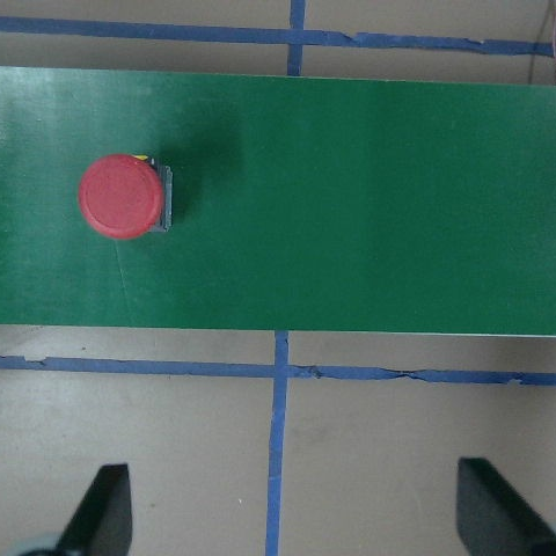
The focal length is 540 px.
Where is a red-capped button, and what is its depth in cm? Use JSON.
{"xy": [121, 191], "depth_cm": 25.6}
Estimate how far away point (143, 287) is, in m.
0.324
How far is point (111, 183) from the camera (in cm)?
25.5
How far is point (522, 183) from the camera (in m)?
0.320
